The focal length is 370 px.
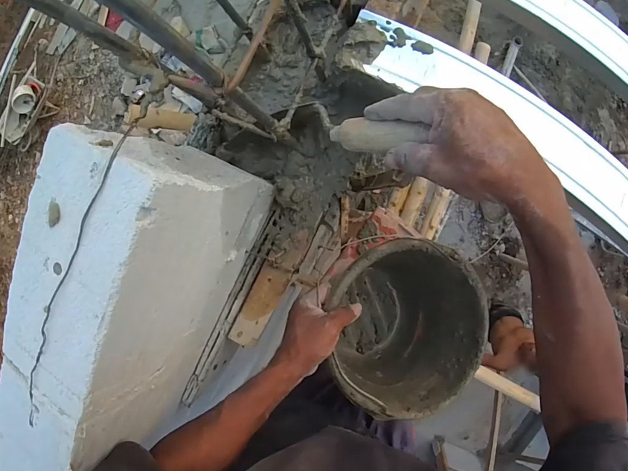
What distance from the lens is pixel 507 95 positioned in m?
0.33

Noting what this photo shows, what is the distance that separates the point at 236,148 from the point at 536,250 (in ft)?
1.16

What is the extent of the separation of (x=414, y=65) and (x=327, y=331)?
30.7 cm

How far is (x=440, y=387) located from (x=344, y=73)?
485mm

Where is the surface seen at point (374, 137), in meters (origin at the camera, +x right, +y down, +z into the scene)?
(0.054, -0.085, 0.315)

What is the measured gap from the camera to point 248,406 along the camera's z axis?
0.39m

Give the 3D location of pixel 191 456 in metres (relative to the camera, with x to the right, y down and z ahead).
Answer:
(-0.125, 0.236, 0.329)

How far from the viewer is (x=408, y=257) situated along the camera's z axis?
625 mm

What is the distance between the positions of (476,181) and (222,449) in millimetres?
364

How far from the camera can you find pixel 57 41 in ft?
12.00

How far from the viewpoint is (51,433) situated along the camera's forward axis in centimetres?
20.9

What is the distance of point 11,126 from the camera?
345.1cm

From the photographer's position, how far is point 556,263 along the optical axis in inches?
8.80

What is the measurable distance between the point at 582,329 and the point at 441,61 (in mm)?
279

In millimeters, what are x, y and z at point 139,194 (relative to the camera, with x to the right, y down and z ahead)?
(-95, -23, 187)

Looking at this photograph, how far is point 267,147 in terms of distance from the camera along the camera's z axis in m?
0.44

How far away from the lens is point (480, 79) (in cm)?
33.1
